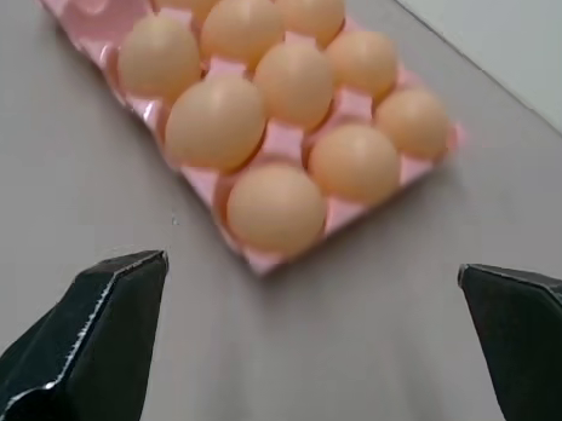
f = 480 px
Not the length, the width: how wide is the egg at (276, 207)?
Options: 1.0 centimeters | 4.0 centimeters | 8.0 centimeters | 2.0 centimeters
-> 4.0 centimeters
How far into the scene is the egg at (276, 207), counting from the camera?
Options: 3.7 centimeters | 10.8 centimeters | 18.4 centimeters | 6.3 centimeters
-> 18.4 centimeters
